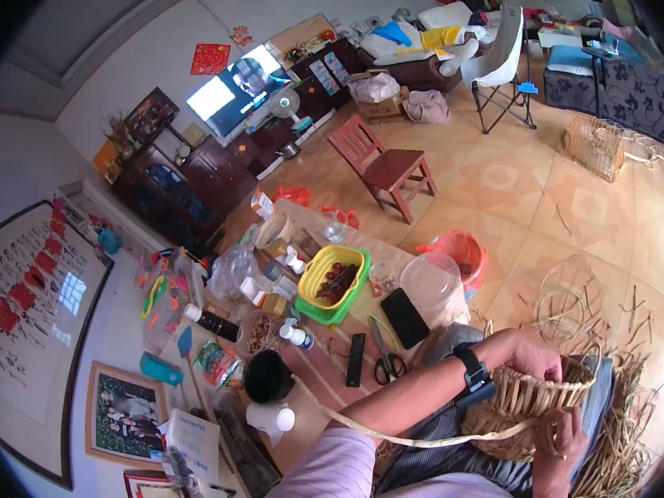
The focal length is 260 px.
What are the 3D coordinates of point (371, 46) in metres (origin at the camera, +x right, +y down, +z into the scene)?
(0.384, -2.021, 1.910)

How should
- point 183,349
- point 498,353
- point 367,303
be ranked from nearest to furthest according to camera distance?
point 498,353 < point 367,303 < point 183,349

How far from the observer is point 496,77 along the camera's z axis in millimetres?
1030

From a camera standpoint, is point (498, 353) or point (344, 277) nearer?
point (498, 353)

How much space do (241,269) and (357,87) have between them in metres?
1.97

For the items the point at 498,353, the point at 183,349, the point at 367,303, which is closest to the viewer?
the point at 498,353

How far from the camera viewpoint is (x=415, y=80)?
1.82 m

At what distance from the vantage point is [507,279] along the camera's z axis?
34.82 inches

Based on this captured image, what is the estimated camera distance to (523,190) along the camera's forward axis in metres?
1.04

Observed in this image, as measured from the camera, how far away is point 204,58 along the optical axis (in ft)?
7.78

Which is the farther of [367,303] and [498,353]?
[367,303]

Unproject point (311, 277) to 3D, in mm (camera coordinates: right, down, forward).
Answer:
(-66, 89, 803)

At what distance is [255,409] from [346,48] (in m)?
4.21

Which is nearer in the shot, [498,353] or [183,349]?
[498,353]

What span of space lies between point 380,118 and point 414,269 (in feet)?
6.54

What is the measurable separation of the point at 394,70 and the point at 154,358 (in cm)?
264.4

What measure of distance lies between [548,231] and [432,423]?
3.361ft

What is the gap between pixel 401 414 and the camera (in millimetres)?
273

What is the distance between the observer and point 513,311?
0.81 m

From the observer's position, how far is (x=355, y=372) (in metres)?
0.58

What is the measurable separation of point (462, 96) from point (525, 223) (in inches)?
60.75

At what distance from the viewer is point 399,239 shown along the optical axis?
4.376 ft

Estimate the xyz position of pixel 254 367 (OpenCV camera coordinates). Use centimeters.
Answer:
(-23.5, 35.6, 68.4)
